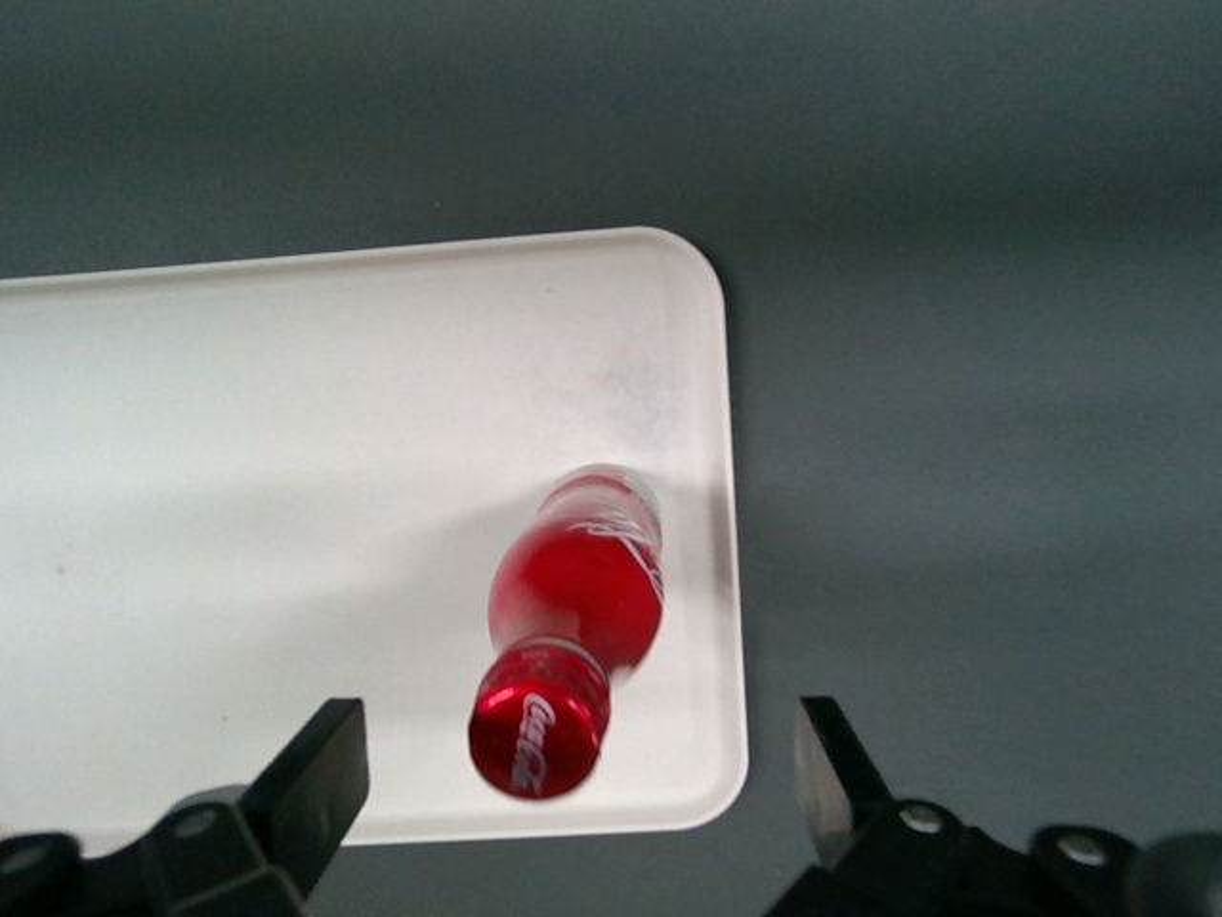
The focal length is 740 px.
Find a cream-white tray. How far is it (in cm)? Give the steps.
Position in the image: (247, 476)
Edges: (347, 255), (377, 844)
Size in the image = √((377 - 347)² + (844 - 255)²) = 590 px
True size ≈ 27.0 cm
Depth = focal length · true size / size in the image = 740 · 27.0 / 590 = 33.9 cm
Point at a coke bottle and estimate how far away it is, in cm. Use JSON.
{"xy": [573, 612], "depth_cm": 18.1}
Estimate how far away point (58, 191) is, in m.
0.307
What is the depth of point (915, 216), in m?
0.302
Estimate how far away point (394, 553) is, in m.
0.326
